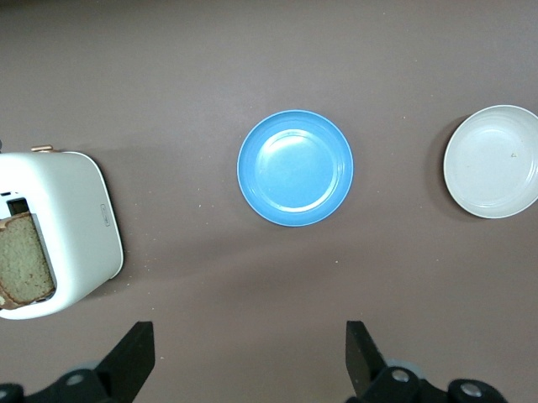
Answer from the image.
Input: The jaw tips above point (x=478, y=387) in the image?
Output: yes
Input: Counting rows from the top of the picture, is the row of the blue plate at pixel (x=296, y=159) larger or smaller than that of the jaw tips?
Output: smaller
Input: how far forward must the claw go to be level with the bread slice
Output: 23.2 cm
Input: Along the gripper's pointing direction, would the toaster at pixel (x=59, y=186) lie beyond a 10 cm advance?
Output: yes
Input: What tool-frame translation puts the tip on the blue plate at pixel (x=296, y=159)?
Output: right by 5.2 cm; up by 10.6 cm; forward by 41.4 cm
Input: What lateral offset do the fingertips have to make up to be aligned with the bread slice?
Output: left by 29.3 cm
